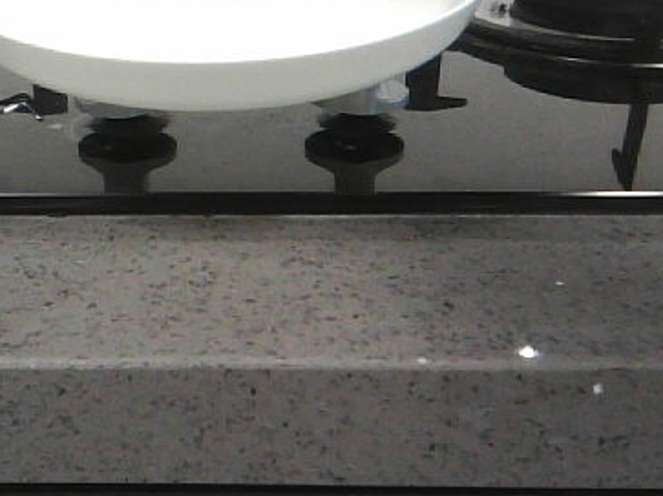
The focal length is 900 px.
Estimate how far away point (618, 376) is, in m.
0.230
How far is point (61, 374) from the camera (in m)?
0.233
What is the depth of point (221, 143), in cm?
84.7
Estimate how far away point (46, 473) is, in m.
0.245
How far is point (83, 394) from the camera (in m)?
0.234
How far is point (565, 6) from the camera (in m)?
0.478
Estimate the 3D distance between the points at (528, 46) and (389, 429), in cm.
29.0
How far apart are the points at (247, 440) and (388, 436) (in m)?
0.037
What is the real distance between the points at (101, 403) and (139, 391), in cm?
1.1
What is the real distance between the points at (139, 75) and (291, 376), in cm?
8.7
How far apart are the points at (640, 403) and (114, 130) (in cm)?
21.4
